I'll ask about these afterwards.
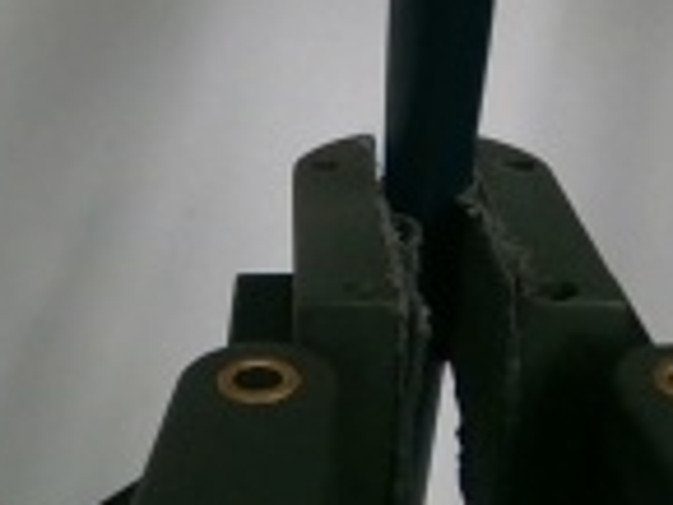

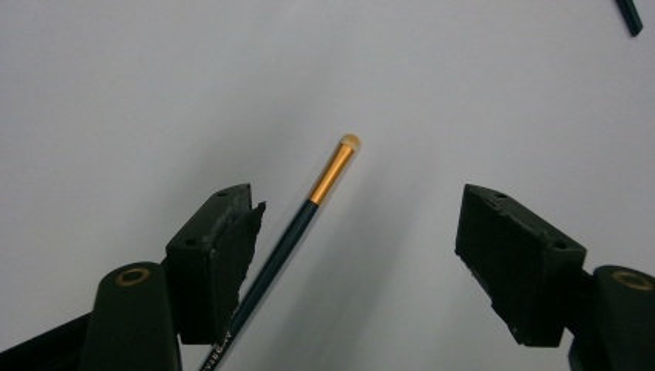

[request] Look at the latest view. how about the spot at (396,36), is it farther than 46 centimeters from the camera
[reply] no
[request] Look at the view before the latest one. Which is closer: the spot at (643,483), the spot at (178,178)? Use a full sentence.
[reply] Between the spot at (643,483) and the spot at (178,178), the one more in the foreground is the spot at (643,483).
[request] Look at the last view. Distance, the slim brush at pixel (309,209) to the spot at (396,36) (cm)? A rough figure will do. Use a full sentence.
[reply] The distance from the slim brush at pixel (309,209) to the spot at (396,36) is 12 centimeters.
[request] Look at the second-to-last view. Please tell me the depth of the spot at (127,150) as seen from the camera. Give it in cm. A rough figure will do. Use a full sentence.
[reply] The depth of the spot at (127,150) is 20 centimeters.
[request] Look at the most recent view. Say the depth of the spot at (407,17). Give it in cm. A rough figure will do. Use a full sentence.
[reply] The spot at (407,17) lies at roughly 21 centimeters from the camera.
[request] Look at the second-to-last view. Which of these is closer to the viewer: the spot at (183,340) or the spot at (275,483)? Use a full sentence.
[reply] The nearer to the camera, of the spot at (183,340) and the spot at (275,483), is the spot at (275,483).
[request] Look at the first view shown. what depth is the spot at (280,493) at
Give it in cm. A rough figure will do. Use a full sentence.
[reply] The camera is separated from the spot at (280,493) by 6 centimeters.
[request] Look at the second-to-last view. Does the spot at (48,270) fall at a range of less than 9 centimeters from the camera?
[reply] no
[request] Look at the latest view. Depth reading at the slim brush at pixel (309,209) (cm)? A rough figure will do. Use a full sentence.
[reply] Seen from the camera, the slim brush at pixel (309,209) lies at a depth of 17 centimeters.
